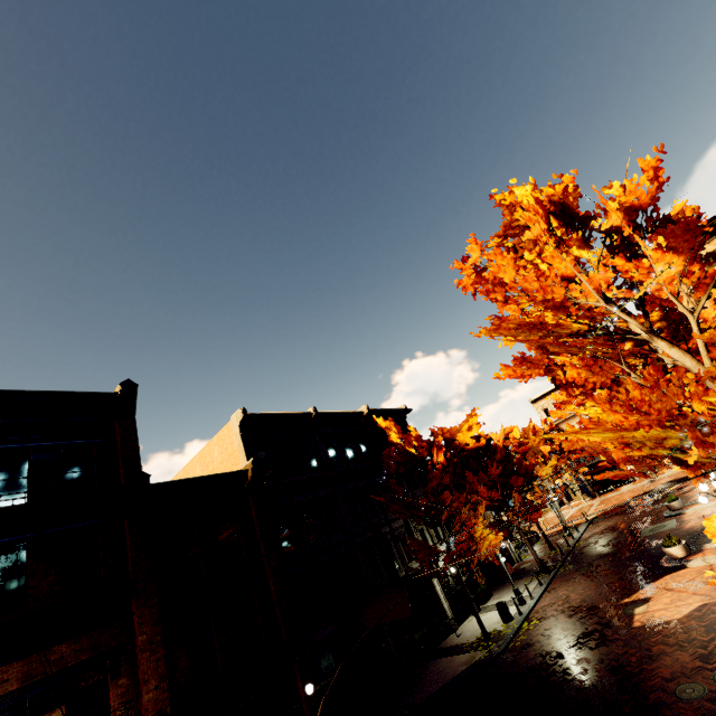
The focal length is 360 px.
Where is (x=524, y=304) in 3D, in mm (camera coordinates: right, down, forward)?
(2919, -934, 6289)

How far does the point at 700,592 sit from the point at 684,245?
615 inches

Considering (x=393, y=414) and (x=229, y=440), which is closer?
(x=229, y=440)

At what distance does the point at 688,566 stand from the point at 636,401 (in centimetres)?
1807

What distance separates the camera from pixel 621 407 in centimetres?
482

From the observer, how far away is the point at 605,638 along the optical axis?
13.2 meters

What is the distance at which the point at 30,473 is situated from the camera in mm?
11938

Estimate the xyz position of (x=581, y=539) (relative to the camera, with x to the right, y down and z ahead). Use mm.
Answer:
(17817, 14512, 28578)

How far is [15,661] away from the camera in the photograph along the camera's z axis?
30.8ft

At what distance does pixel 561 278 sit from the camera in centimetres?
644

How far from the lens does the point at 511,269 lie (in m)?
6.98

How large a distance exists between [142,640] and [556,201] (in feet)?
53.4

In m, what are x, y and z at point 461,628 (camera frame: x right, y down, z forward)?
(5.98, 15.61, 20.69)

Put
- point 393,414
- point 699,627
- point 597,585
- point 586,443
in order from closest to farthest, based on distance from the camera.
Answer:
point 586,443, point 699,627, point 597,585, point 393,414

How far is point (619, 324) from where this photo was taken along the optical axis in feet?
22.7

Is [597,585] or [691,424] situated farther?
[597,585]

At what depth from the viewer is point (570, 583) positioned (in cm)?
2033

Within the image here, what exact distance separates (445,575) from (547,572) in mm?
9423

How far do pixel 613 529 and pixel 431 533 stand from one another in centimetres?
1491

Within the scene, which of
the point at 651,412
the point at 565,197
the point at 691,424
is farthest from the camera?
the point at 565,197

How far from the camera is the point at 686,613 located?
12.5 m

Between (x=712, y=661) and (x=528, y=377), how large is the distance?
11073mm

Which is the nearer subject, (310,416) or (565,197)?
(565,197)
